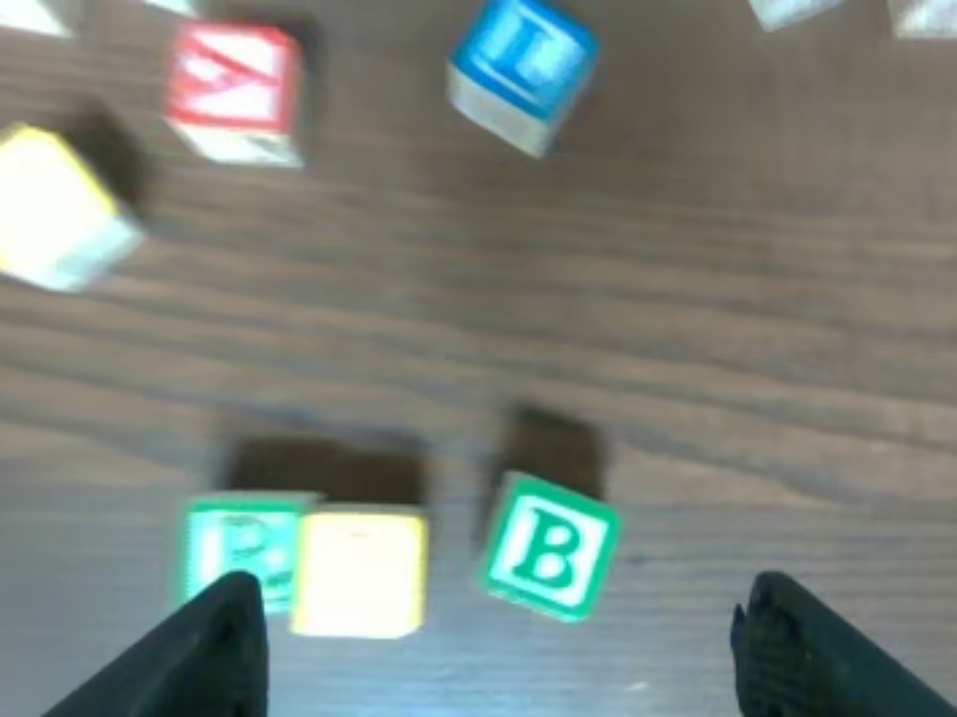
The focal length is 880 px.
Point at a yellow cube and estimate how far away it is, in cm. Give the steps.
Position in the image: (359, 572)
Edges: (358, 505), (358, 637)
Size in pixels = 637 - 505 = 132 px
Actual size ≈ 3.3 cm
Depth = focal length · actual size / size in pixels = 880 · 3.3 / 132 = 22.0 cm
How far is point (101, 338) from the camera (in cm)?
25.6
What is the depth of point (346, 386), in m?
0.26
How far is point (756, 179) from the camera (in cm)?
27.4
